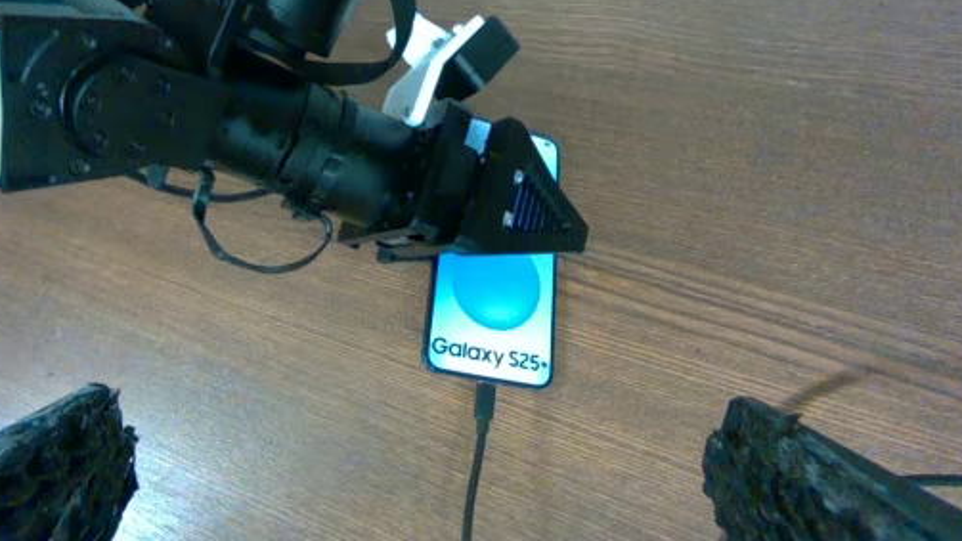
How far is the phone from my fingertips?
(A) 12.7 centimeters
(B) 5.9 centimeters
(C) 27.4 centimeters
C
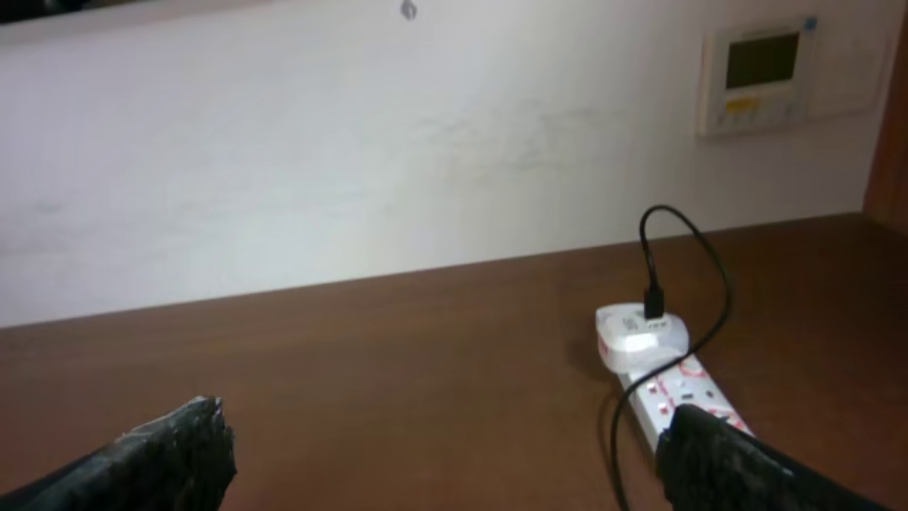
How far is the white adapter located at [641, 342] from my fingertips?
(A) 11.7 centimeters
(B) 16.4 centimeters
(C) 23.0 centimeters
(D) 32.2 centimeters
D
